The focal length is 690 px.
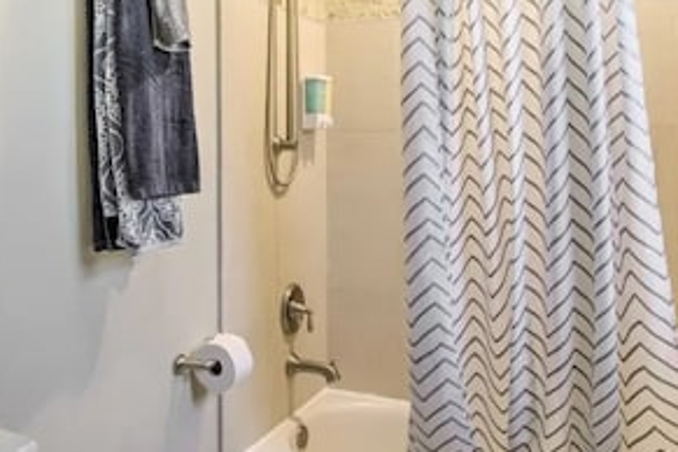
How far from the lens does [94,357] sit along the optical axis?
1.60m

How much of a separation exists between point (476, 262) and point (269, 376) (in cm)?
92

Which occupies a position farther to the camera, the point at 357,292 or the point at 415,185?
the point at 357,292

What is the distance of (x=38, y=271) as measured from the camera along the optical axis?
1408 mm

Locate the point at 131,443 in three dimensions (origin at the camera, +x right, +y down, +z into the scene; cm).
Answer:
(-53, 54, 176)

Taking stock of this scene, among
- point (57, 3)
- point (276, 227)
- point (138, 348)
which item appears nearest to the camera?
point (57, 3)

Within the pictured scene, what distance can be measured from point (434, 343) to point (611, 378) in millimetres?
413

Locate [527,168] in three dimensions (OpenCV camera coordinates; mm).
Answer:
(471, -157, 1870)

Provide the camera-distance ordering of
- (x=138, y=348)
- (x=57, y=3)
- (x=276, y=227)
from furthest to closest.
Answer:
(x=276, y=227), (x=138, y=348), (x=57, y=3)

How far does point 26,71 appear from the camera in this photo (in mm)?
1329

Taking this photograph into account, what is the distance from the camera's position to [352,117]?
281cm

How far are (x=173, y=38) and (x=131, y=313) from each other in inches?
27.4

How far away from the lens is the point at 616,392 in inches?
72.4

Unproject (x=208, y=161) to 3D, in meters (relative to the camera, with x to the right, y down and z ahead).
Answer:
(-0.39, -0.19, 2.01)

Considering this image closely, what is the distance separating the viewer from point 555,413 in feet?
6.24

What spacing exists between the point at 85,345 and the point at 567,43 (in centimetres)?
137

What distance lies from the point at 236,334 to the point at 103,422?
0.64 meters

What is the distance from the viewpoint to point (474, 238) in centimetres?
193

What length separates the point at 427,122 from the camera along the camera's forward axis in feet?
6.10

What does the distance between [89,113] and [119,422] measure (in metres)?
0.77

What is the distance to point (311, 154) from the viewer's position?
8.91 ft

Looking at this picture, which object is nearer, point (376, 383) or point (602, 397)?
point (602, 397)

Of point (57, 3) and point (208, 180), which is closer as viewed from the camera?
point (57, 3)
